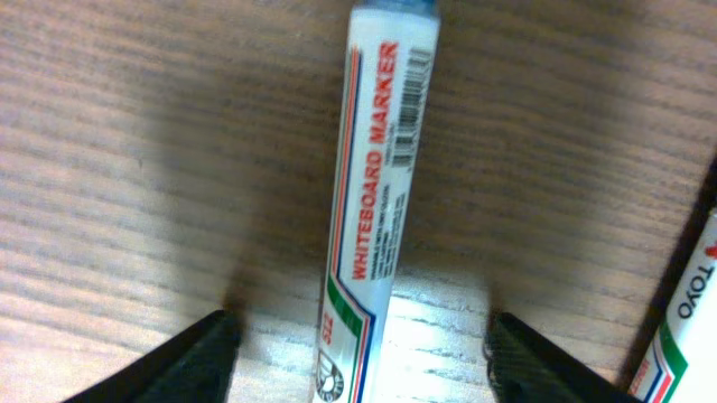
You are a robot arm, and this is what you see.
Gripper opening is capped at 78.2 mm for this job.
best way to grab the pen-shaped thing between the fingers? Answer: Pinch across the barrel, gently
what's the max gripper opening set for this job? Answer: 78.2 mm
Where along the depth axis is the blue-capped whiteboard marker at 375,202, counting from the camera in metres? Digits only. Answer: 0.069
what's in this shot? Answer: A white marker with red lettering lies on a brown wood-grain surface between two blurry dark gripper tips, with part of another white item at the right edge.
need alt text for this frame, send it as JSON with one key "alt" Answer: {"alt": "Wrist camera view of a whiteboard marker on a wood-grain tabletop, with dark gripper fingertips at the bottom"}
